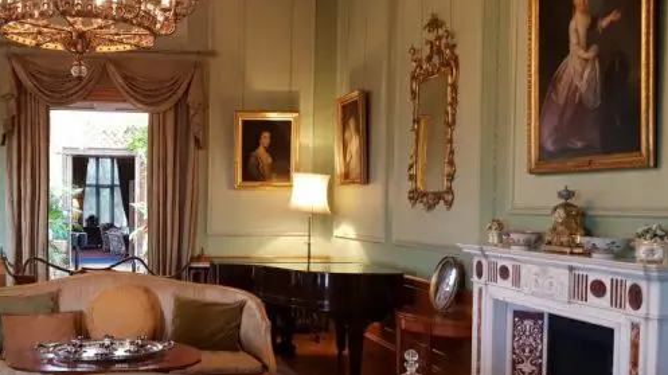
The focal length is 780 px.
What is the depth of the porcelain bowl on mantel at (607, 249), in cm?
343.9
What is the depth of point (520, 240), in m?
3.994
